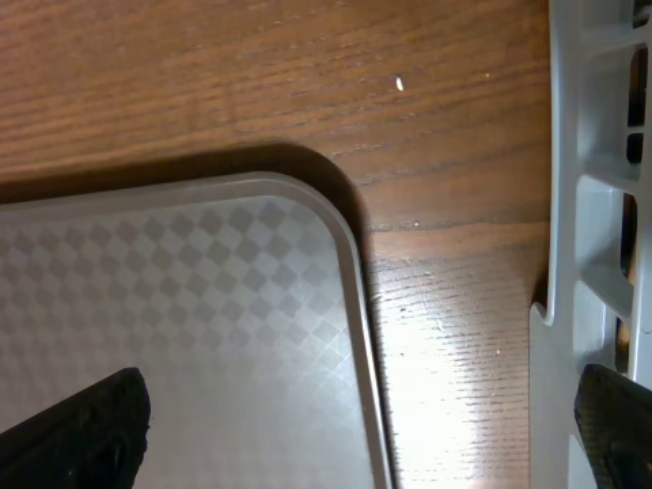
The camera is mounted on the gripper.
The surface at (573, 334) is it farther from camera than the surface at (636, 344)?
Answer: yes
If I'm looking through this camera, how far away is the surface at (440, 459)? (in centimetres) Round it.
Answer: 27cm
Checking: how far is the surface at (152, 467) from my camera right now? (in centimetres) Round it.
Answer: 32cm
